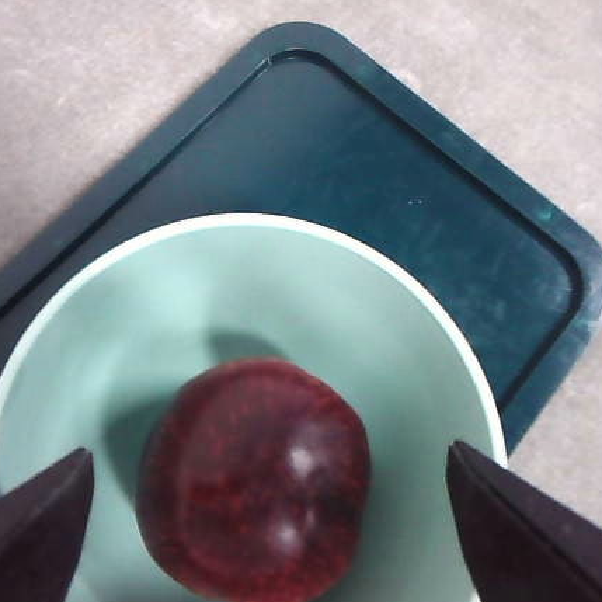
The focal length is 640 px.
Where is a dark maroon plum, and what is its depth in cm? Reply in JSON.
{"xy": [256, 484], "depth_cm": 15.1}
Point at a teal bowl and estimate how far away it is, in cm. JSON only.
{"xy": [96, 337], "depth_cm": 18.4}
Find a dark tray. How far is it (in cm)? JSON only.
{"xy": [403, 169], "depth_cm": 24.2}
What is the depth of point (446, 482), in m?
0.123
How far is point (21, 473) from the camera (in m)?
0.158
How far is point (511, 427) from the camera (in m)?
0.216
